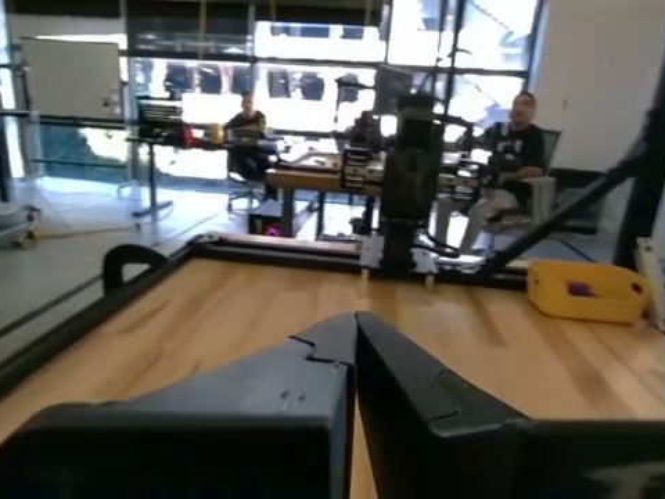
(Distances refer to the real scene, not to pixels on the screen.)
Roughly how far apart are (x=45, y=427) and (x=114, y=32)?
17.839 ft

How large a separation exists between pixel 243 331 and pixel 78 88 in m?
4.816

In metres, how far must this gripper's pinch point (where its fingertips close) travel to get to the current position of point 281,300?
0.544

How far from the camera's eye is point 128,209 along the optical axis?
14.944 ft

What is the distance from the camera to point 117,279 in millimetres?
690

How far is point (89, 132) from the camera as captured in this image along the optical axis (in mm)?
4537

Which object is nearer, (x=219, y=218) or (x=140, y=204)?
(x=219, y=218)

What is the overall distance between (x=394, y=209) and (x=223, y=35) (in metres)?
4.403

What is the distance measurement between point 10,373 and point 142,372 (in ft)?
0.380

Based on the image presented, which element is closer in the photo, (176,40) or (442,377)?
(442,377)

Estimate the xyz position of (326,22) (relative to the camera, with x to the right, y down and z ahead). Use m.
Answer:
(-0.068, -2.208, 4.380)

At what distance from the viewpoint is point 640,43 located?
3.823 meters

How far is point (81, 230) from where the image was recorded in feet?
12.947

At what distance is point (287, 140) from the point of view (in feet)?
14.388

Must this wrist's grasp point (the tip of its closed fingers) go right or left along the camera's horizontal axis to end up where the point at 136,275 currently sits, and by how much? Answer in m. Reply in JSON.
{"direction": "left", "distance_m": 0.319}

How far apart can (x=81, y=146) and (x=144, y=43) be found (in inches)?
49.34

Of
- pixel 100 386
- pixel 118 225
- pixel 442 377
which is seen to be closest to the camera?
pixel 442 377

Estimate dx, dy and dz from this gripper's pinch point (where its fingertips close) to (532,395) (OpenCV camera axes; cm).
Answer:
(19.7, 12.8, 35.1)

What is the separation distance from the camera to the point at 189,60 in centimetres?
445.7

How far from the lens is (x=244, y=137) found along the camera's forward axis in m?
4.375

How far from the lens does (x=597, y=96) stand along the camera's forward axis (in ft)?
12.831

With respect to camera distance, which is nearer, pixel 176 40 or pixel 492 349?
pixel 492 349

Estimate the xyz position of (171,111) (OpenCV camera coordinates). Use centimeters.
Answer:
(-161.1, -137.1, 438.8)

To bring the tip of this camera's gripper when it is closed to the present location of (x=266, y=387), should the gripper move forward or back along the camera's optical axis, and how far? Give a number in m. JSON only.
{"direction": "back", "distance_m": 0.052}

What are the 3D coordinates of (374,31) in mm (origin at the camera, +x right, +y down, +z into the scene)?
(398, -2095, 4338)

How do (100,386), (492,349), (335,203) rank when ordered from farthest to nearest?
(335,203) > (492,349) > (100,386)

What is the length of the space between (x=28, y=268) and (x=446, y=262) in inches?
131.40
